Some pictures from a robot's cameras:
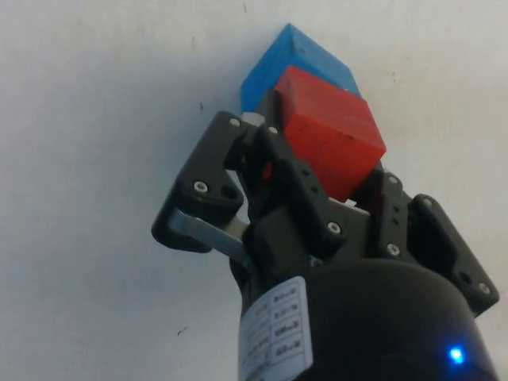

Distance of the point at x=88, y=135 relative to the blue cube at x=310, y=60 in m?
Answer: 0.165 m
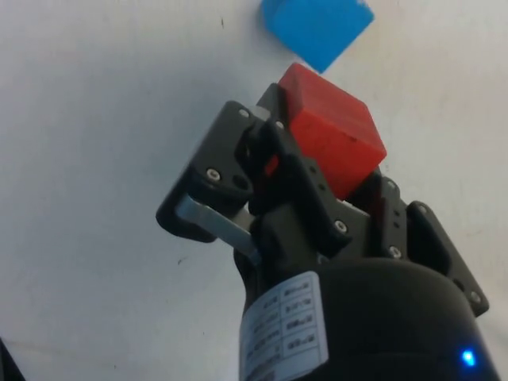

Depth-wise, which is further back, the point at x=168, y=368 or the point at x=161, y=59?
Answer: the point at x=168, y=368
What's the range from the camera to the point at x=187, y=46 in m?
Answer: 0.362 m
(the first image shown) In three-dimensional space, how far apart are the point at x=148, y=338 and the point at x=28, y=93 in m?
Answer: 0.266 m
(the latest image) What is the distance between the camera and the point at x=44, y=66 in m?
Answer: 0.368 m
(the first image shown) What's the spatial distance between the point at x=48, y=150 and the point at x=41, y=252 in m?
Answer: 0.104 m
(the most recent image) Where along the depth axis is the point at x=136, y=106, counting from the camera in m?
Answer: 0.391 m
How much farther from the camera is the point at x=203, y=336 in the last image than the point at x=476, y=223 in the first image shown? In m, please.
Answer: 0.187 m
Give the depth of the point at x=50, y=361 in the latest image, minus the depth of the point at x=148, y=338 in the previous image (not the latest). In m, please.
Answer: 0.122 m
